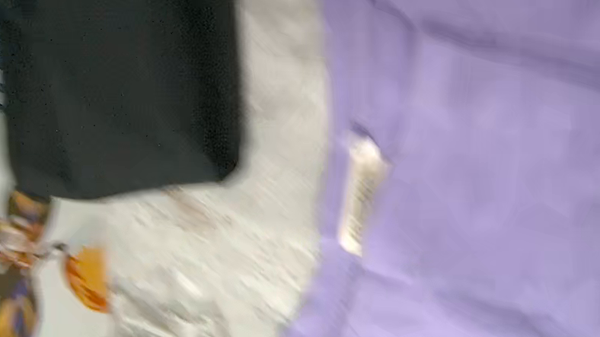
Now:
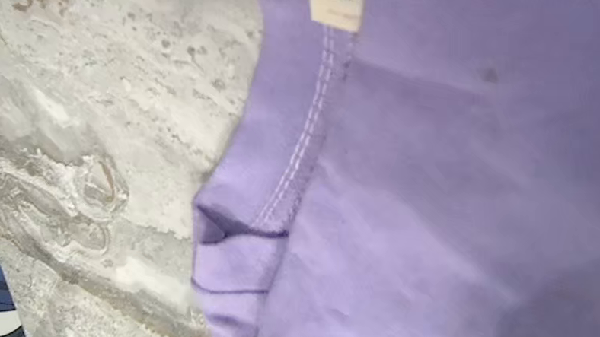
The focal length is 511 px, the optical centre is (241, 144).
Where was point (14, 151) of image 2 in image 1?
[154, 314]
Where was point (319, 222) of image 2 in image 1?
out of view
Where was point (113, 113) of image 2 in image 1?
[229, 290]
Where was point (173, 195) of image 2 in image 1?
out of view
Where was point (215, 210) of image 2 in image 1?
out of view
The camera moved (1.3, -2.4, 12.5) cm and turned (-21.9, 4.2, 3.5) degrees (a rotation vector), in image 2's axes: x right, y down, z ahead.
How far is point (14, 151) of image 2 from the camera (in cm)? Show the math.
Match in image 1: (154, 314)
Lens distortion: small, but non-square pixels can throw off triangulation
Depth by eye ~ 19.9 cm
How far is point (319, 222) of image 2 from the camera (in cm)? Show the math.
Match in image 1: out of view, so can't triangulate
Depth by eye ~ 12.4 cm
